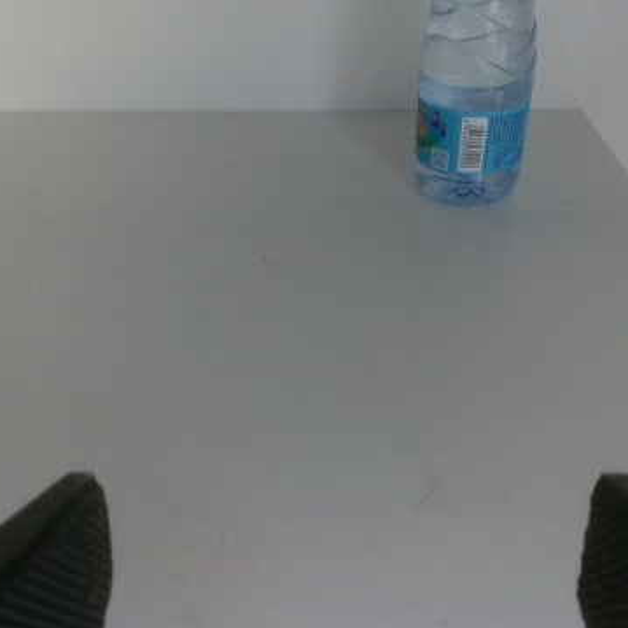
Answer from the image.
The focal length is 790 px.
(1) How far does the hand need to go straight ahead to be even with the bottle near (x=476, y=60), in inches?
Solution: Close to 13.8 inches.
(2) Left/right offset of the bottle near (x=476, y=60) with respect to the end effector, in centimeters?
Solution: Roughly 8.3 centimeters right.
